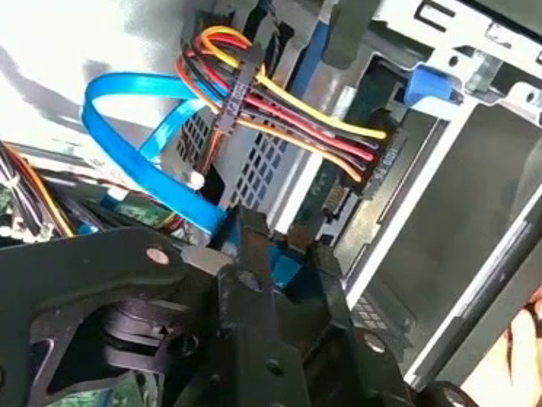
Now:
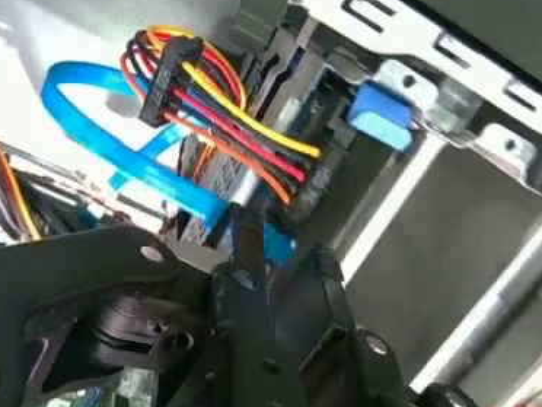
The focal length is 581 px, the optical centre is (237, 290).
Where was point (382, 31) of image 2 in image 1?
[445, 30]
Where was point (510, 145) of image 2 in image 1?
[530, 96]
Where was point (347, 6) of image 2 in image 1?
[418, 15]
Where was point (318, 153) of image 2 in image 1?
[384, 136]
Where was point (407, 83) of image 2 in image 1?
[452, 63]
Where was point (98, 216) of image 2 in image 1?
[119, 199]
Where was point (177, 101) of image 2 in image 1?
[250, 107]
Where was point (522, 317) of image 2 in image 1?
out of view
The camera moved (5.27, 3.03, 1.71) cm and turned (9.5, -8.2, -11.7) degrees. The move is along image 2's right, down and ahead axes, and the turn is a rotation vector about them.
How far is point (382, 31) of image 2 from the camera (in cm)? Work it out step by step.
In image 1: (445, 30)
Lens distortion: small
Corrected for the turn = (445, 30) rotated by (-9.5, 8.2, 11.7) degrees = (571, 180)
Disparity in x = 571 - 382 = 189 px
Pixels from centre = 571 - 237 = 334 px
Depth = (focal length * move right - pixels from centre * move ahead) / disparity = (581 * 5.27 - 334 * 1.71) / 189 = (3061.87 - 571.14) / 189 = 2490.73 / 189 = 13.2 cm
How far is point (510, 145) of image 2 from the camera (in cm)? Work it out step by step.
In image 1: (530, 96)
Lens distortion: small
Corrected for the turn = (530, 96) rotated by (-9.5, 8.2, 11.7) degrees = (657, 260)
Disparity in x = 657 - 510 = 147 px
Pixels from centre = 657 - 237 = 420 px
Depth = (focal length * move right - pixels from centre * move ahead) / disparity = (581 * 5.27 - 420 * 1.71) / 147 = (3061.87 - 718.2) / 147 = 2343.67 / 147 = 15.9 cm
